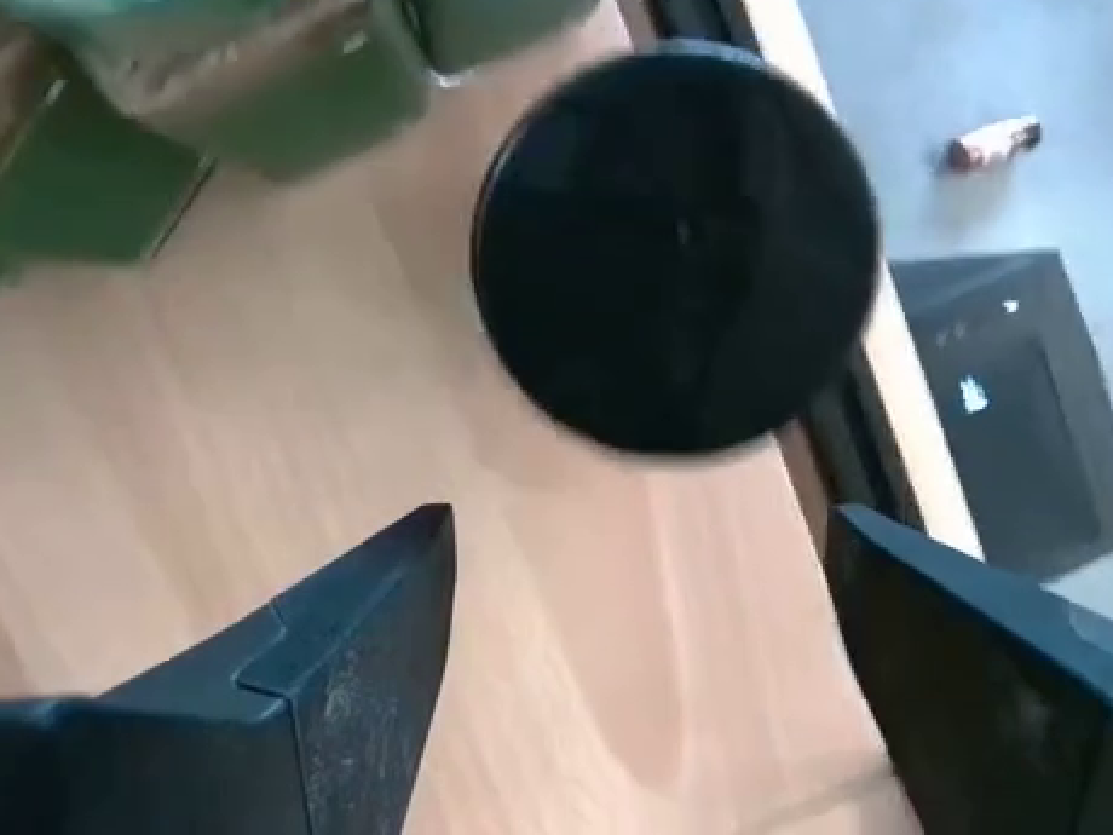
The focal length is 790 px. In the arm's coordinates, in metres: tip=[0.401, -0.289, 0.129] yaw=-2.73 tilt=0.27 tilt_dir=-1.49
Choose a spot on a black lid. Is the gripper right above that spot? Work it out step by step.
Black lid: at (678, 243)
Spot straight below the gripper: (581, 440)
Gap right in the picture ≈ 0.000 m
Gap up in the picture ≈ 0.038 m
Picture right, in the arm's axes = (cos(yaw), sin(yaw)) = (cos(-2.73), sin(-2.73)) = (-0.916, -0.400)
Picture up, in the arm's axes = (-sin(yaw), cos(yaw)) = (0.400, -0.916)
Move = gap right × picture right + gap up × picture up = 0.000 × (-0.916, -0.400) + 0.038 × (0.400, -0.916) = (0.015, -0.035) m
New position = tip + move = (0.401, -0.289) + (0.015, -0.035) = (0.416, -0.324) m
Length of the move = √(0.015² + (-0.035)²) = 0.038 m
Lined up (within 0.02 m)? 0.038 ≥ 0.02, so no
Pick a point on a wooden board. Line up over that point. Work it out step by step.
Wooden board: at (90, 451)
Spot straight below the gripper: (581, 440)
Gap right in the picture ≈ -0.118 m
Gap up in the picture ≈ -0.002 m
Picture right, in the arm's axes = (cos(yaw), sin(yaw)) = (cos(-2.73), sin(-2.73)) = (-0.916, -0.400)
Picture up, in the arm's axes = (-sin(yaw), cos(yaw)) = (0.400, -0.916)
Move = gap right × picture right + gap up × picture up = -0.118 × (-0.916, -0.400) + (-0.002) × (0.400, -0.916) = (0.107, 0.049) m
New position = tip + move = (0.401, -0.289) + (0.107, 0.049) = (0.508, -0.240) m
Length of the move = √(0.107² + 0.049²) = 0.118 m
Lined up before the move (within 0.02 m)? 0.118 ≥ 0.02, so no
